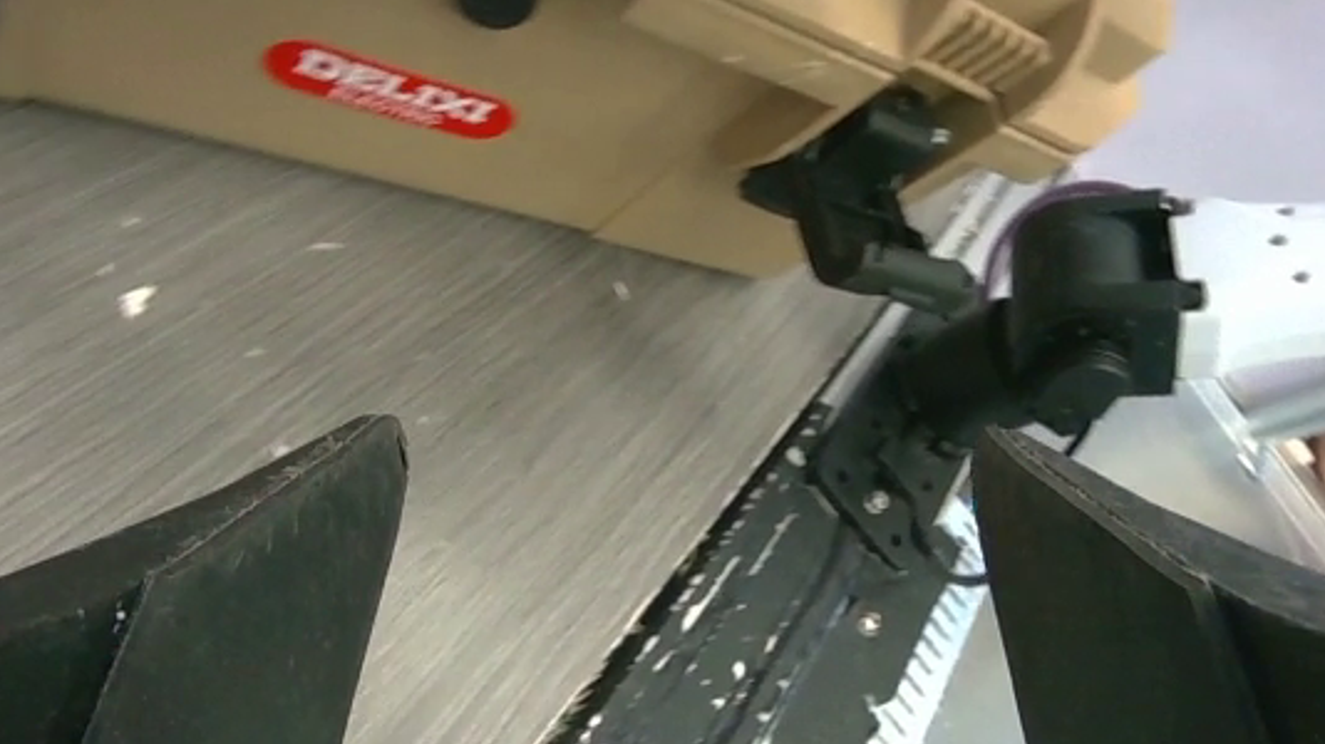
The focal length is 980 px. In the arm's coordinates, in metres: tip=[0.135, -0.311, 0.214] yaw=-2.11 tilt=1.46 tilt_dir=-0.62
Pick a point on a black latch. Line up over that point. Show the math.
Black latch: at (839, 184)
Spot straight below the gripper: (295, 668)
Error right in the image ≈ 0.103 m
Error up in the image ≈ 0.145 m
Image right, in the arm's axes = (cos(yaw), sin(yaw)) = (cos(-2.11), sin(-2.11)) = (-0.513, -0.858)
Image up, in the arm's axes = (-sin(yaw), cos(yaw)) = (0.858, -0.513)
Move = error right · image right + error up · image up = 0.103 · (-0.513, -0.858) + 0.145 · (0.858, -0.513) = (0.072, -0.163) m
New position = tip + move = (0.135, -0.311) + (0.072, -0.163) = (0.207, -0.474) m
Distance to move = √(0.072² + (-0.163)²) = 0.178 m
Lined up before moving (within 0.02 m)? 0.178 ≥ 0.02, so no
